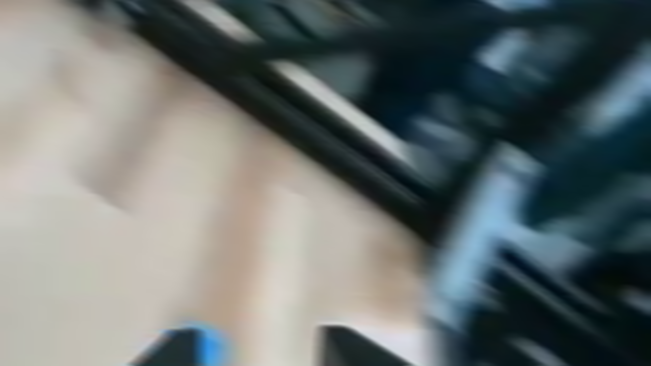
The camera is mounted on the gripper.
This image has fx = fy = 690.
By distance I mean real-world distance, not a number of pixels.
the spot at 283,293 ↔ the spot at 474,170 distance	9.5 inches
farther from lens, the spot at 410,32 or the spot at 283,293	the spot at 410,32
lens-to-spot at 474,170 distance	23.3 inches
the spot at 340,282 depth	18.5 inches
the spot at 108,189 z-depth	14.6 inches
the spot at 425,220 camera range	24.0 inches
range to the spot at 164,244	14.5 inches
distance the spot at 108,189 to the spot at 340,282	6.9 inches
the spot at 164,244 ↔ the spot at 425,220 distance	11.6 inches
